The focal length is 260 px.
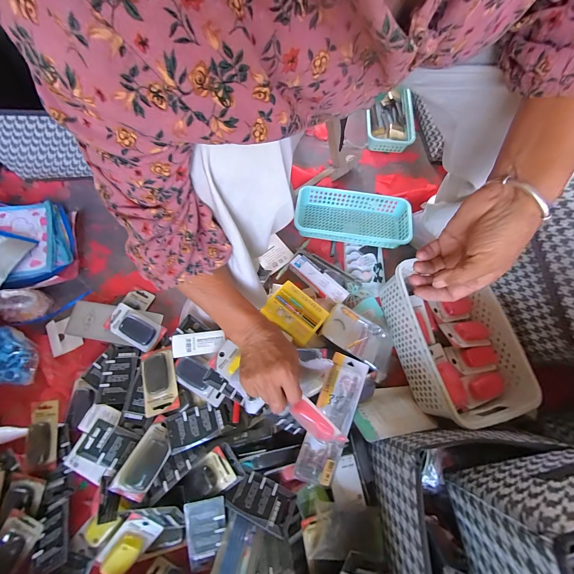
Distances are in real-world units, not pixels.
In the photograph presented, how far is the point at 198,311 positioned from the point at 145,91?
1.444 ft

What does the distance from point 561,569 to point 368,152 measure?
0.817 m

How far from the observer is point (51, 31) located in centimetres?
12.1

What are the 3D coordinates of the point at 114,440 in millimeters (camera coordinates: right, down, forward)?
(-276, 246, 425)

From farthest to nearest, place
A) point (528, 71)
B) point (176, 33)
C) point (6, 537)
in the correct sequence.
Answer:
point (6, 537), point (528, 71), point (176, 33)

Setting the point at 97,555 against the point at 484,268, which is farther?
the point at 97,555

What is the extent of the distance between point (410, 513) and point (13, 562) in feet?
1.934

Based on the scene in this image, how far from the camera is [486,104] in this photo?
0.327m

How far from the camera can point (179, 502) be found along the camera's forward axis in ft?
1.372

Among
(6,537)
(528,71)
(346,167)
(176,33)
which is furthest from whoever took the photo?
(346,167)

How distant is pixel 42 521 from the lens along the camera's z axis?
16.76 inches

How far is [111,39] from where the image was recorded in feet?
0.384

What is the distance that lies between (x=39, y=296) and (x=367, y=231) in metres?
0.725

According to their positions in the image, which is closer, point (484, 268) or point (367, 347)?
point (484, 268)

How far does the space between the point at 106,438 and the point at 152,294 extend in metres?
0.275

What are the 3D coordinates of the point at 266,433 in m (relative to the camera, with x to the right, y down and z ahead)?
(-0.033, 0.237, 0.429)

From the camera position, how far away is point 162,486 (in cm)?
41.7

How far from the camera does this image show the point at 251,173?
230 mm

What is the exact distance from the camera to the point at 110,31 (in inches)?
4.56

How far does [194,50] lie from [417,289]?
272mm

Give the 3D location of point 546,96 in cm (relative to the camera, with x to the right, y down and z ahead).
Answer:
(21.4, -15.7, 21.9)

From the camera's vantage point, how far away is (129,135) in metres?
0.169

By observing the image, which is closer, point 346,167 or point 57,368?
point 57,368
